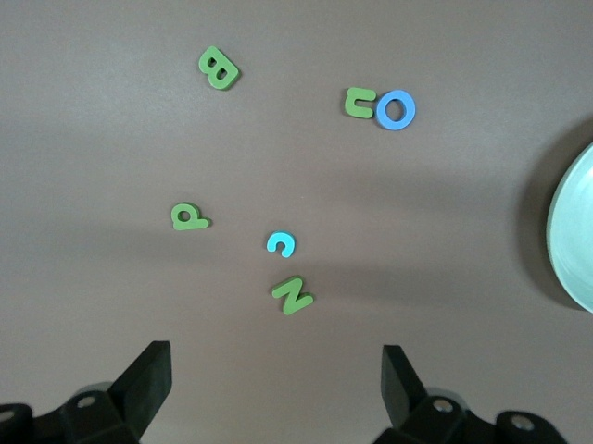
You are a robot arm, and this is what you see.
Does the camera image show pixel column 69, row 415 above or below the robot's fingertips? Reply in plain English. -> In the camera image, pixel column 69, row 415 is below the robot's fingertips.
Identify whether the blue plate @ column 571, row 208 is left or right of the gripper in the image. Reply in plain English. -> To line up with the blue plate @ column 571, row 208, the gripper must shift right.
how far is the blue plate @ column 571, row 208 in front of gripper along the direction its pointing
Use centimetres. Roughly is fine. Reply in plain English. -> The fingertips would draw level with the blue plate @ column 571, row 208 after a forward move of 17 centimetres.
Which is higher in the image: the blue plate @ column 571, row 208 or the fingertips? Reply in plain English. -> The blue plate @ column 571, row 208 is higher in the image.
